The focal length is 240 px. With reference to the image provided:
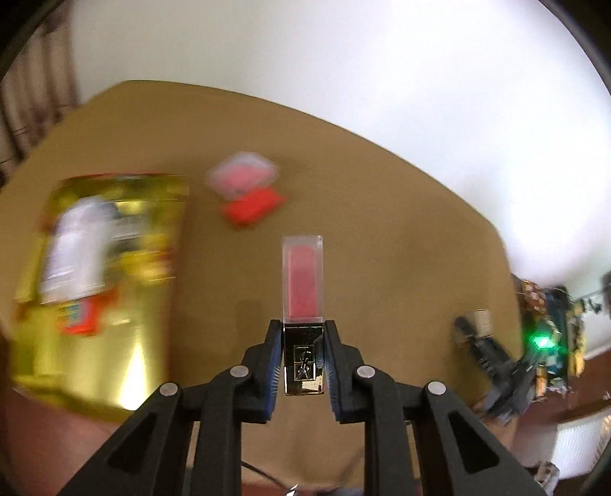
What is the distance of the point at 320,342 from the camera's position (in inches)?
4.27

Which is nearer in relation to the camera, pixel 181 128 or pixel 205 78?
pixel 181 128

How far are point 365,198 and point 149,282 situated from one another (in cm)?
31.5

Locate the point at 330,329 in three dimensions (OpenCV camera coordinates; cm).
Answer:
(1.4, 3.3, 11.0)

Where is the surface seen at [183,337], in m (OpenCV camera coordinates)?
(-0.111, 0.070, 0.192)

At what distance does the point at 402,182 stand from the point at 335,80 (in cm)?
24.6

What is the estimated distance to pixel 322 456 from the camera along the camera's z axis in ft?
0.572

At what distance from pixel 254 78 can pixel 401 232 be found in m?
0.431

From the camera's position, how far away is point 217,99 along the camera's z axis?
1.223 feet

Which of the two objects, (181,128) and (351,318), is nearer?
(351,318)

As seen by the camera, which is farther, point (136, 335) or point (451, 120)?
point (451, 120)

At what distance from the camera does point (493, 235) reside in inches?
18.64

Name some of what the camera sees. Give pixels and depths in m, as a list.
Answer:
- lipstick (302, 305): 0.114 m

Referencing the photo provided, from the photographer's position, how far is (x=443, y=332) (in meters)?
0.283

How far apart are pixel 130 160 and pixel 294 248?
1.027 feet

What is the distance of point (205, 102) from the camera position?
0.360 meters

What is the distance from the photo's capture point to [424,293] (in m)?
0.302

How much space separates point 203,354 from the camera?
0.192 m
